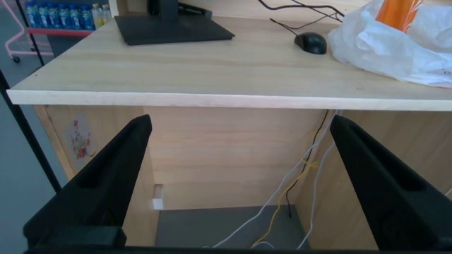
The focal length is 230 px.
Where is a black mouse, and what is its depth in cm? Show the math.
Pixel: (311, 41)
Edges: (295, 43), (326, 43)
Size in the image = 326 - 295 = 31 px
Physical size: about 6.4 cm
Depth = focal length * physical size / size in the image = 230 * 6.4 / 31 = 47.5 cm
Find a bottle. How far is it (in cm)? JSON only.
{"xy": [397, 13], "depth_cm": 42.5}
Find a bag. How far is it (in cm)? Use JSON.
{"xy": [408, 56], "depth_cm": 32.8}
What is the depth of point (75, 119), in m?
0.399
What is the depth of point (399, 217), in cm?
7.9
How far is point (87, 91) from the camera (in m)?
0.277
